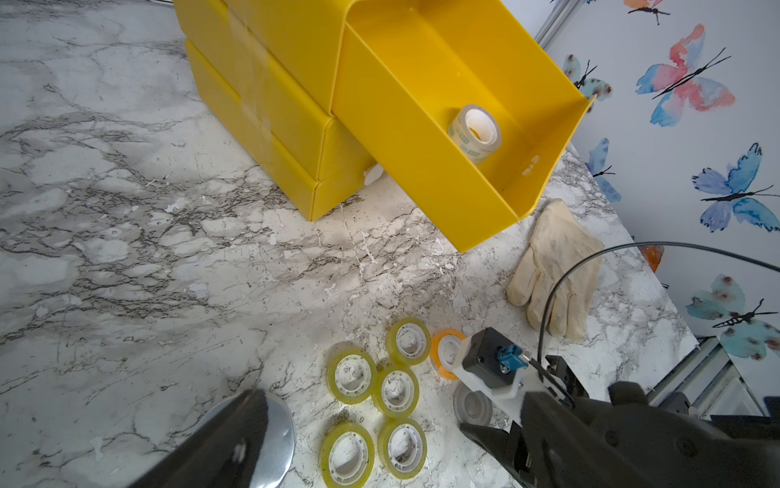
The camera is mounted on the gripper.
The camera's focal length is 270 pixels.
Where's the silvery lid located at <281, 434> relative to the claw, left or right?
A. left B. right
=> A
Does pointing the jaws straight at the silvery lid located at <281, 434> require an upward or a downward shift in the gripper camera image?
A. down B. up
=> A
Approach-axis distance from fingertips to the silvery lid located at <281, 434>, please.
A. 0.088 m B. 0.182 m C. 0.042 m
=> C
